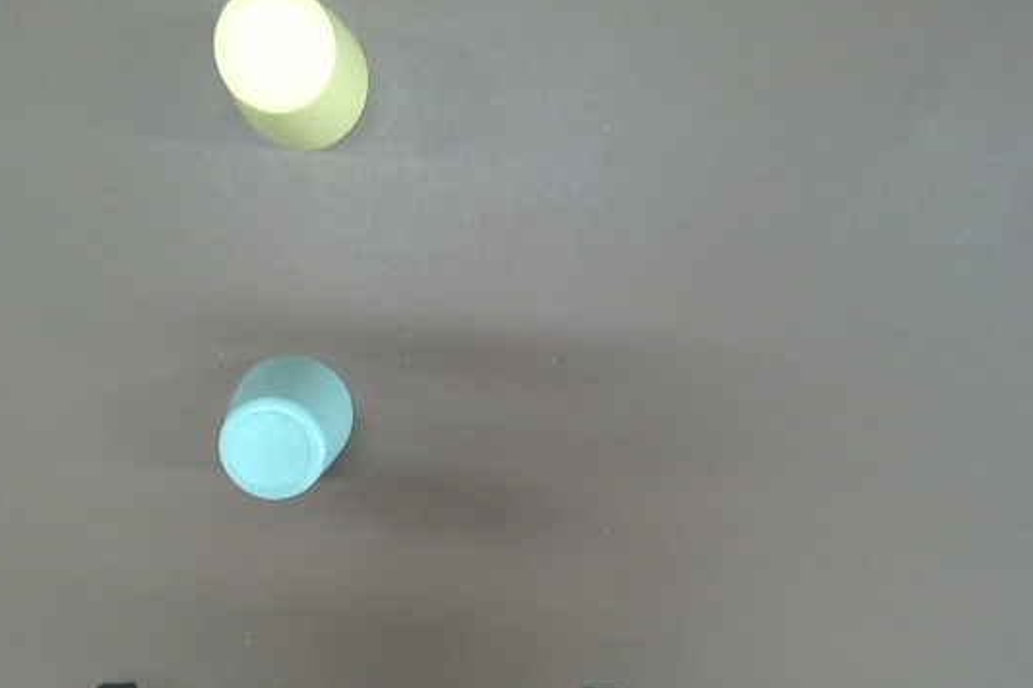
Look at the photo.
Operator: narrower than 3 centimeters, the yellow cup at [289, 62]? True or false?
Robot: False
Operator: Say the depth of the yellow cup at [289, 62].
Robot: 34 centimeters
